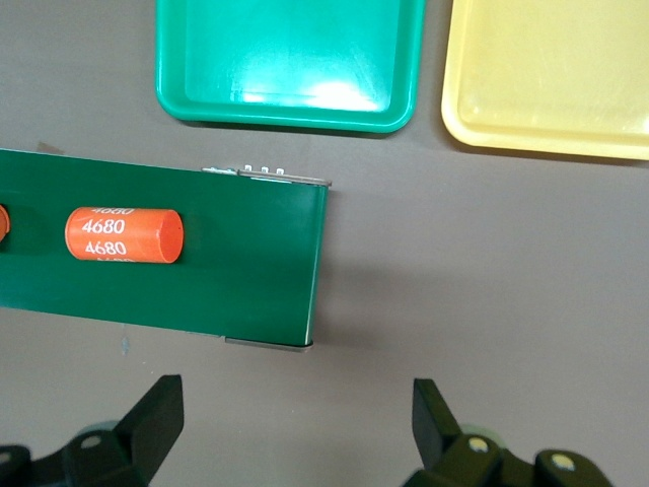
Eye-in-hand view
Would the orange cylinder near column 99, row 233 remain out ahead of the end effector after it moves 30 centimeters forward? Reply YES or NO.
NO

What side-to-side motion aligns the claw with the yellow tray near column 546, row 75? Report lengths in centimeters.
22.8 centimeters right

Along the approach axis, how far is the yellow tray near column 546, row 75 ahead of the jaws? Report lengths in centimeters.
24.0 centimeters

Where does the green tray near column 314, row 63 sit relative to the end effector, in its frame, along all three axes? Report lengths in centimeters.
0.1 centimeters right, then 21.4 centimeters up, then 25.4 centimeters forward

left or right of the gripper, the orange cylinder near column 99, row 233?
Left

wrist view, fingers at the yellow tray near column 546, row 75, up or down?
Up

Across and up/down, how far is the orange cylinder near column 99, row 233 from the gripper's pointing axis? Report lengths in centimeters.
17.3 centimeters left, then 5.1 centimeters up

